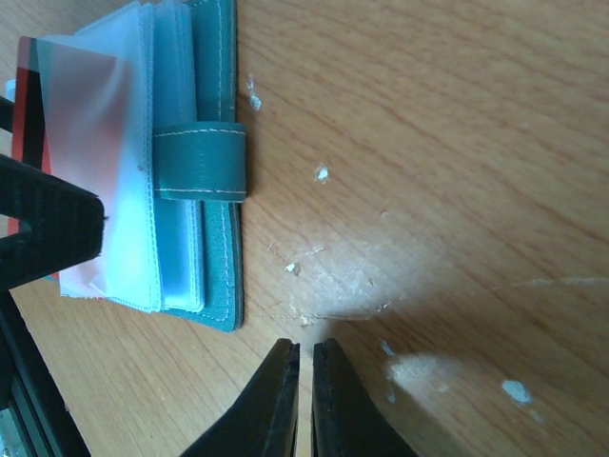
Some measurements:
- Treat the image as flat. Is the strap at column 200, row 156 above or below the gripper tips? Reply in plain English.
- The strap at column 200, row 156 appears above the gripper tips in the image.
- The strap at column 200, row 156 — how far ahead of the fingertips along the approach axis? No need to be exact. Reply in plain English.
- To be level with the strap at column 200, row 156, the gripper must still advance 3 centimeters.
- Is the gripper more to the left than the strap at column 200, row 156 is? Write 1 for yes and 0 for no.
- 0
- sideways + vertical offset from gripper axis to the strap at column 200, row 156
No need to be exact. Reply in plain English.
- To line the gripper up with the strap at column 200, row 156 in its own frame, it should move 3 centimeters to the left and 4 centimeters up.
